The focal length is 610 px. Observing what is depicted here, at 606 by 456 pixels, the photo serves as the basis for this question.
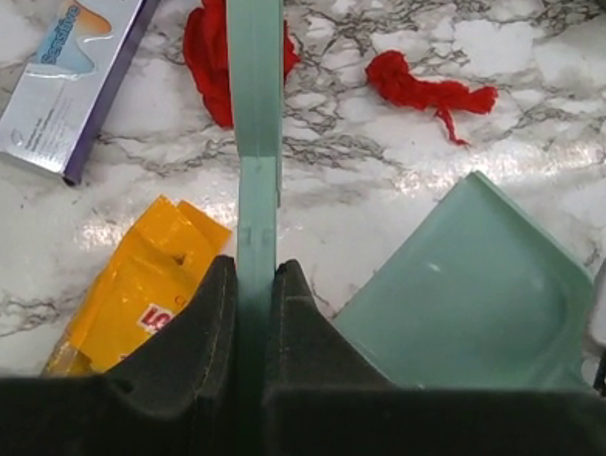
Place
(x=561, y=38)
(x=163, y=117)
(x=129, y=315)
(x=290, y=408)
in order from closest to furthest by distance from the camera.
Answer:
(x=290, y=408), (x=129, y=315), (x=163, y=117), (x=561, y=38)

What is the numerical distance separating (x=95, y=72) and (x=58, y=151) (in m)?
0.052

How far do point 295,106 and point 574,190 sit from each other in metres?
0.200

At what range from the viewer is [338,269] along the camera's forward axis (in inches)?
15.71

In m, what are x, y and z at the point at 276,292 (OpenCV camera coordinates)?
(-0.005, 0.012, 0.115)

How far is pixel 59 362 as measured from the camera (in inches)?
12.98

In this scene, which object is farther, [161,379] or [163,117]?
[163,117]

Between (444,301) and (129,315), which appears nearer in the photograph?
(129,315)

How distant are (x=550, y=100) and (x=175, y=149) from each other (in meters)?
0.260

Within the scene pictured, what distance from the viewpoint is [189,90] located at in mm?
396

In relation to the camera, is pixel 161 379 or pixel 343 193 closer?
pixel 161 379

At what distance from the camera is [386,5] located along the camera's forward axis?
16.26 inches

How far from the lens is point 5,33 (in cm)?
38.5

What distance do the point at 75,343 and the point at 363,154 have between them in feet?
0.697

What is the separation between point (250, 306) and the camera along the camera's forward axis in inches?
4.54

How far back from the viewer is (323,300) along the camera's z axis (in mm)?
396

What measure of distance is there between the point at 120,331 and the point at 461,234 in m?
0.227

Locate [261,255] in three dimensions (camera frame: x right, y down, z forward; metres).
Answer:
(-0.008, 0.005, 0.120)

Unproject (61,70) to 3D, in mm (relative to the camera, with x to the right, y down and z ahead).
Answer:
(-143, -93, 349)

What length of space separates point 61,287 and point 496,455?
381mm

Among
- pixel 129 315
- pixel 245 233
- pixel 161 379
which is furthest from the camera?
pixel 129 315

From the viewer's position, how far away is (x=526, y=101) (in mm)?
420

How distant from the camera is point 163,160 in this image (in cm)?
39.2
